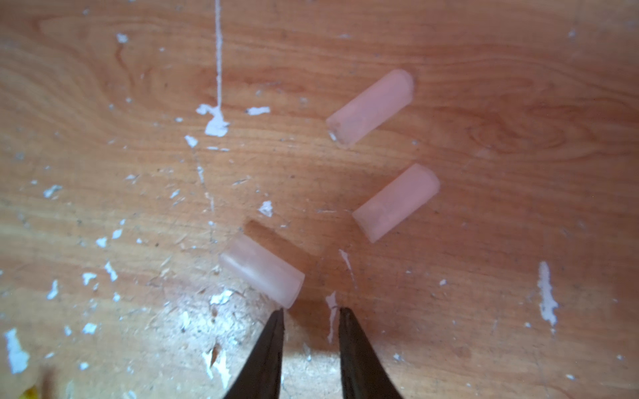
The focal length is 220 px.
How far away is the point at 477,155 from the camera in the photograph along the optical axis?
106mm

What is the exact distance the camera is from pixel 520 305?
4.20 inches

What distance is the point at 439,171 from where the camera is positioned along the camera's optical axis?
10.6cm

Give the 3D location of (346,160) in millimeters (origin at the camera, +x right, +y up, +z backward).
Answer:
(16, 15, -106)

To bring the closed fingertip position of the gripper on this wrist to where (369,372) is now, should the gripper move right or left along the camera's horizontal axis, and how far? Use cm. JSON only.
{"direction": "right", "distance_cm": 1.7}

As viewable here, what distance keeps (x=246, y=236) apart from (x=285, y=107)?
5.9cm

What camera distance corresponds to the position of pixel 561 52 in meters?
0.105

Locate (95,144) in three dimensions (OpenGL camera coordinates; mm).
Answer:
(-103, 22, -106)

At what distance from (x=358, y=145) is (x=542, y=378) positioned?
13.7 centimetres

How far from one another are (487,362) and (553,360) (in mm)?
31

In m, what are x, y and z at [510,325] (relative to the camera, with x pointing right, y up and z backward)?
(0.095, -0.059, -0.107)

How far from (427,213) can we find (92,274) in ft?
0.531

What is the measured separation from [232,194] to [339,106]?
0.210 feet

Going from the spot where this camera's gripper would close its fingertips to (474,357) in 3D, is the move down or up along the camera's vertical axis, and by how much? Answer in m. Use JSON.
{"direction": "down", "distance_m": 0.023}

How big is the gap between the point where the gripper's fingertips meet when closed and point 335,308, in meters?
0.017

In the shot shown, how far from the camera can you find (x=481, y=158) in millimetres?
106

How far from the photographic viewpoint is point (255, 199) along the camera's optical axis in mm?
106

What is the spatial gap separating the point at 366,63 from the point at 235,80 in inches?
2.46

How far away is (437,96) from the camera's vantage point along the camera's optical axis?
0.105 meters

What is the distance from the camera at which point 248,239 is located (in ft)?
0.333

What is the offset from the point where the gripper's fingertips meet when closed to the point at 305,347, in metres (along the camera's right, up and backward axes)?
(-0.002, -0.019, -0.013)

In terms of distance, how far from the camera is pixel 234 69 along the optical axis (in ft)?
0.346
